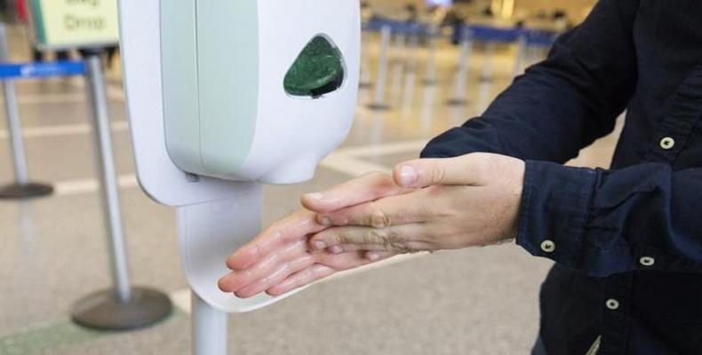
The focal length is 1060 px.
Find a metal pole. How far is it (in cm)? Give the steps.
Pixel: (108, 177)
Opposite edges: (92, 53), (124, 302)
Size in the image = √((124 − 92)² + (302 − 53)²) = 251 px
True size ≈ 82.7 cm
Distance = focal length × true size ÷ size in the image = 1060 × 82.7 ÷ 251 = 349.3 cm
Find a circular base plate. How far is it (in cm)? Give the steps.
Pixel: (121, 311)
Opposite edges: (71, 314), (172, 305)
Size in the image = √((172 − 71)² + (314 − 305)²) = 101 px
True size ≈ 34.9 cm
Distance = focal length × true size ÷ size in the image = 1060 × 34.9 ÷ 101 = 366.3 cm
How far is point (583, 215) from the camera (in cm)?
173.7
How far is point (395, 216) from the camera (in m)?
1.79
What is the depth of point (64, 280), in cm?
393.5
